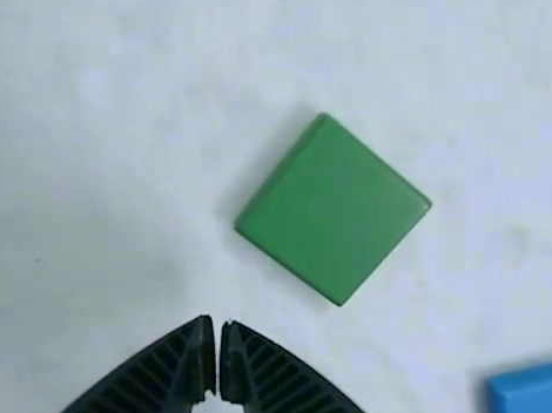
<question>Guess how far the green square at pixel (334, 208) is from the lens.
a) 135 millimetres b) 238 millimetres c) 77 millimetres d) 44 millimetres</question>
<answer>a</answer>
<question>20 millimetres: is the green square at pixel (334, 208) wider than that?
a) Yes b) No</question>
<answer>a</answer>
